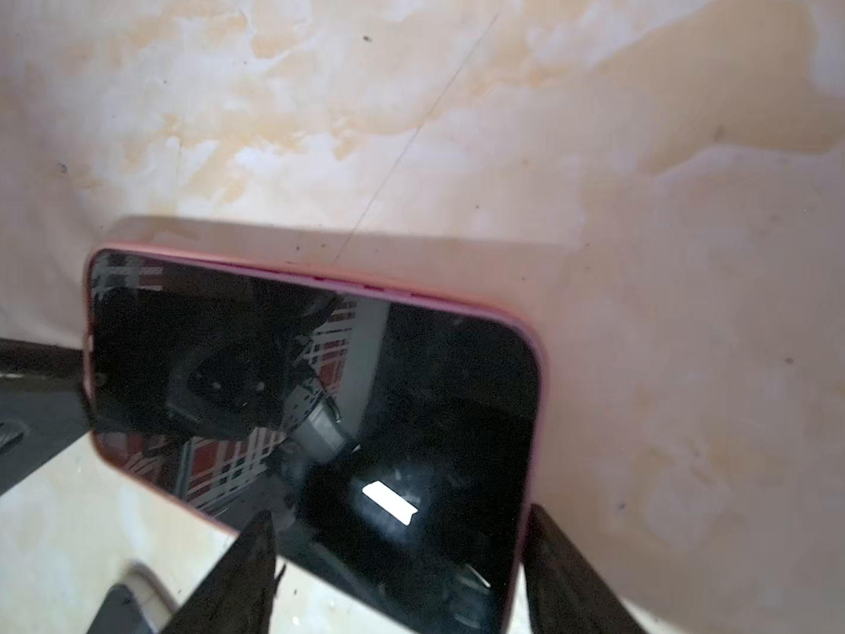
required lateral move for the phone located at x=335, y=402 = left
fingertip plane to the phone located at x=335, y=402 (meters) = 0.02
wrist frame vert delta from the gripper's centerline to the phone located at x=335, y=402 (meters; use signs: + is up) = 0.02
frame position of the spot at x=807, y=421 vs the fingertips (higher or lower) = higher
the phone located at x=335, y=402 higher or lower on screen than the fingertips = higher
